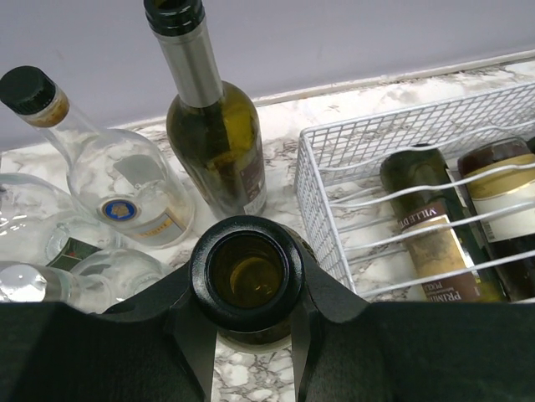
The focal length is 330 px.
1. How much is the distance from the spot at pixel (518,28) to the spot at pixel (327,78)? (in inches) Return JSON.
{"answer_in": 11.0}
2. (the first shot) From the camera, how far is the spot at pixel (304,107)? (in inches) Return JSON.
{"answer_in": 18.9}
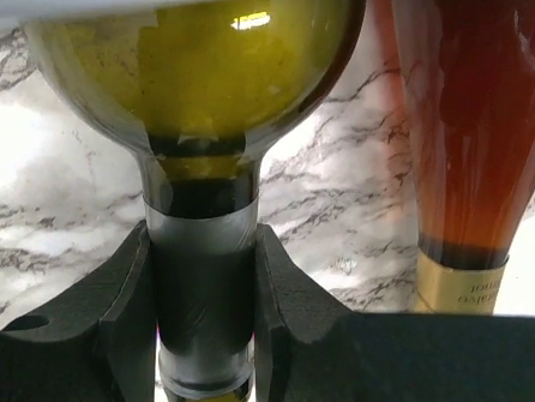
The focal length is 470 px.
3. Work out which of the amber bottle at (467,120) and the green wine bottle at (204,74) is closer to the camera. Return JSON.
{"answer": "green wine bottle"}
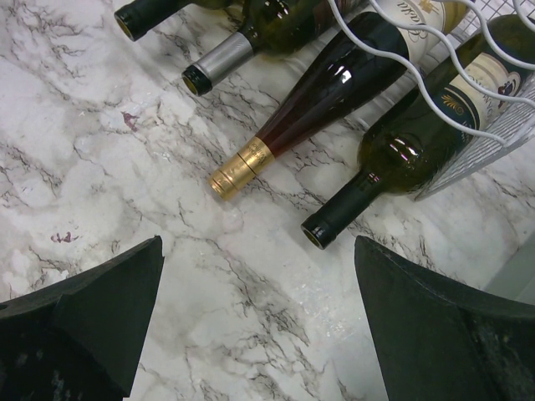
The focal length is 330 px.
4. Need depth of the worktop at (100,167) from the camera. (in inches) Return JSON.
{"answer_in": 13.0}
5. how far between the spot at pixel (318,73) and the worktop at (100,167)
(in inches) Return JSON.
{"answer_in": 9.2}
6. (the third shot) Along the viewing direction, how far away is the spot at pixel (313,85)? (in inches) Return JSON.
{"answer_in": 12.0}
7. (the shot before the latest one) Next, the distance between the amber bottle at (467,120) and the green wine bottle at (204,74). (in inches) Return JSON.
{"answer_in": 3.4}
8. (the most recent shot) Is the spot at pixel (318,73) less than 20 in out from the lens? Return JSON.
{"answer": true}
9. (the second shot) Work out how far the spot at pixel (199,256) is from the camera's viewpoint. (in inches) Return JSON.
{"answer_in": 4.5}
